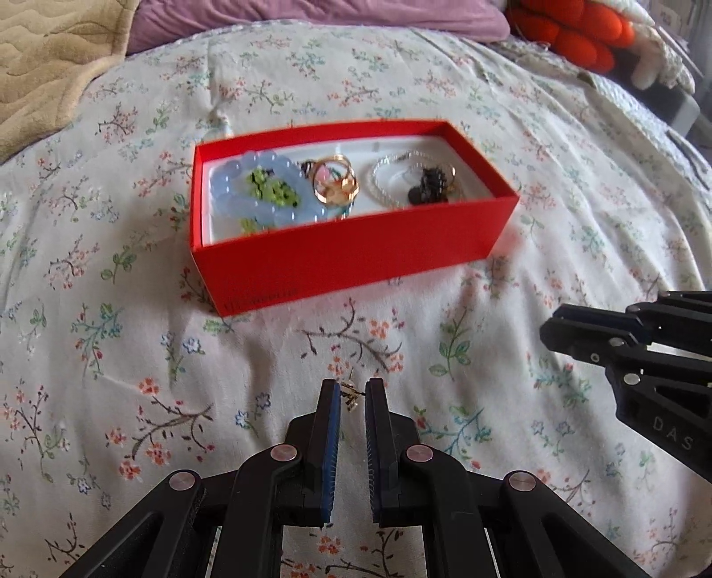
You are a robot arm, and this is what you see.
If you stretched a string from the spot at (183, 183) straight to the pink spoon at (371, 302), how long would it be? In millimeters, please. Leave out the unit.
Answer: No pink spoon in view
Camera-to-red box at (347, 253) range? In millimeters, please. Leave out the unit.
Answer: 159
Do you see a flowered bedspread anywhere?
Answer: Yep
